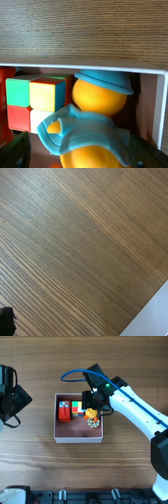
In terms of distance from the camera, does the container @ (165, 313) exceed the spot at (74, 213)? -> No.
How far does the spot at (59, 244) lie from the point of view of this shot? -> 0.30 m.
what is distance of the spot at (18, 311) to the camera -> 0.30 m.
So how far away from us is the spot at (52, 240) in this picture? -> 0.30 m.
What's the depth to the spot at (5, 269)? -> 0.30 m.
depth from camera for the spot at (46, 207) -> 0.30 m.
